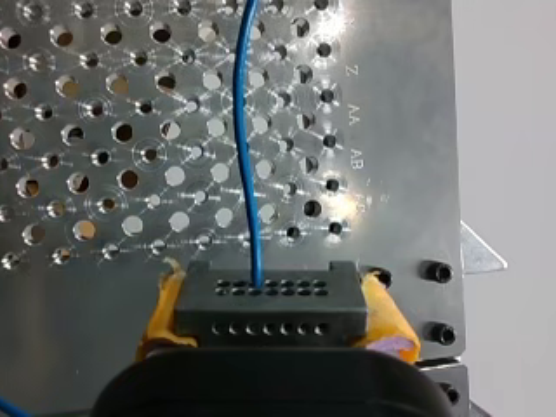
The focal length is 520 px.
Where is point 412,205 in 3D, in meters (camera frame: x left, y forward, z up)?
(-0.063, 0.248, 0.001)

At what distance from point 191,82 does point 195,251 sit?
73 millimetres

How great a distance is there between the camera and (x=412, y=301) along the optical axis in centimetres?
25.1

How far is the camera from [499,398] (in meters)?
0.287

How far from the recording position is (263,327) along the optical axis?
0.349 ft

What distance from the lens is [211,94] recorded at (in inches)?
8.95

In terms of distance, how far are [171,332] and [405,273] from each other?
16.5cm

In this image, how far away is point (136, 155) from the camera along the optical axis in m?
0.223

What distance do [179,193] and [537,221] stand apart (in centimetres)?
18.7

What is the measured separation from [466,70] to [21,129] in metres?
0.207

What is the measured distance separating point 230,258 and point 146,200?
4.4 centimetres

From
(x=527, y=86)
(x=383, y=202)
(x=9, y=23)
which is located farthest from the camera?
(x=527, y=86)

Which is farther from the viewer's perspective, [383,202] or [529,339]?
[529,339]

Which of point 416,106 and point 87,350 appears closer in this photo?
point 87,350

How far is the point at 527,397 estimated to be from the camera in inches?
11.38

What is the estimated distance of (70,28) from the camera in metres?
0.215

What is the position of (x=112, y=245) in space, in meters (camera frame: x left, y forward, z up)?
(0.071, 0.223, -0.016)

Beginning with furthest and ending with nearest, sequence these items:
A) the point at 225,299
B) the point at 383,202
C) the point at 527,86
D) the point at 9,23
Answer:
1. the point at 527,86
2. the point at 383,202
3. the point at 9,23
4. the point at 225,299

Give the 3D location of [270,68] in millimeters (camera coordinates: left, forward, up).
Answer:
(3, 232, 61)

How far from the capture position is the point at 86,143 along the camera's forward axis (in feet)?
0.717

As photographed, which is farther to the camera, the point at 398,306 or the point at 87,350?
the point at 398,306

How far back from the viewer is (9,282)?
0.215 m

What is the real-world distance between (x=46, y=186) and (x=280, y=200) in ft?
0.328
